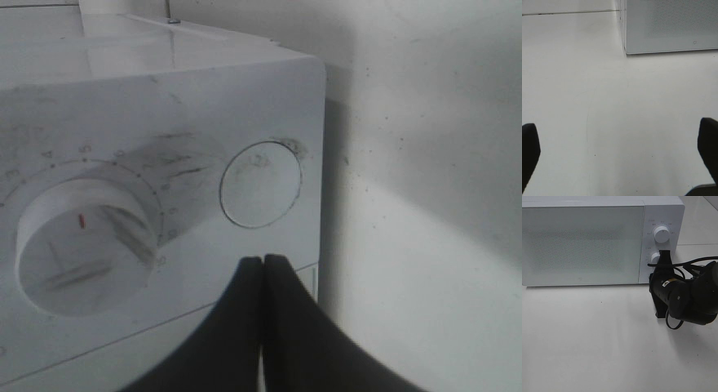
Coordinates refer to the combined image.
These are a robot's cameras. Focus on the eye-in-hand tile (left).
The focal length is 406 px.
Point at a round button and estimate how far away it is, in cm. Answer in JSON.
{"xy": [261, 184], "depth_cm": 15.5}
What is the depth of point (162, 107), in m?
0.127
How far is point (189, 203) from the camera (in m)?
0.142
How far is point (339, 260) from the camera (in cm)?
20.3
